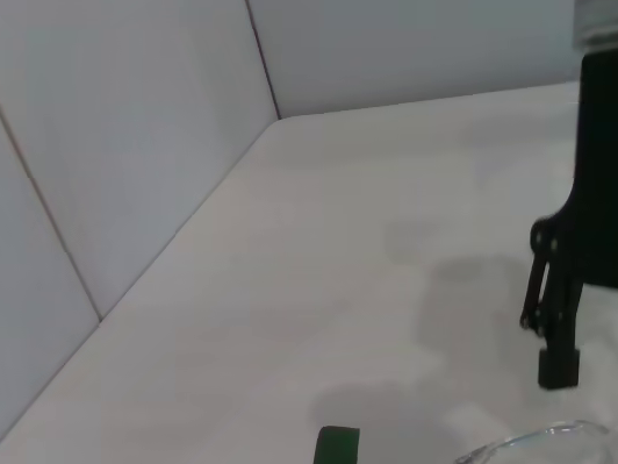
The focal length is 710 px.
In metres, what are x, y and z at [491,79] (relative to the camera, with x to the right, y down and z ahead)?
(0.196, -0.163, 0.760)

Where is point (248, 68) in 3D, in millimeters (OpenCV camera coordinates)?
(-67, -181, 783)

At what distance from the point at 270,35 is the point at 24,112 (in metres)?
0.387

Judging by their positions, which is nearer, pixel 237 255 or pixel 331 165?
pixel 237 255

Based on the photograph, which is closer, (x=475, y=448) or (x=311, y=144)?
(x=475, y=448)

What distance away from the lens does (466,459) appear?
13.59 inches

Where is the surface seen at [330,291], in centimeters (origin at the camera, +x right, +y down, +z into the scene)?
(1.5, 4.2, 50.0)

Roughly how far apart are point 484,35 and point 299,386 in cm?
47.6

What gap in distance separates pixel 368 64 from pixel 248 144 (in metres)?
0.162

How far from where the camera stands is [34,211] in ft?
1.559

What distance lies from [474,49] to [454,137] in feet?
0.424

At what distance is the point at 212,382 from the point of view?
44.4 centimetres

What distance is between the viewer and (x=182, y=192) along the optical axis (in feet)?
2.119

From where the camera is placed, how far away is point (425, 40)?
75.9 cm

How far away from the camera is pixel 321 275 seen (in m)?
0.521

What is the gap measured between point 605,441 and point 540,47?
50.0 cm

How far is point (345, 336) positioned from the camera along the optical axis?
45.1 cm

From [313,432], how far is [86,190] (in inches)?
10.12

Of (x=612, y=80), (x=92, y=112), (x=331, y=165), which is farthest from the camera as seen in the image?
(x=331, y=165)

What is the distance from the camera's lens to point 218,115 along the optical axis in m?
0.717

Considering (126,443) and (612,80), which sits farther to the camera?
(126,443)

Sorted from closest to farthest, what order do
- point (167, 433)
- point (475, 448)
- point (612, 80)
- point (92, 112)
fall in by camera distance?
point (612, 80), point (475, 448), point (167, 433), point (92, 112)

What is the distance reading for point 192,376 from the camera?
1.486 ft
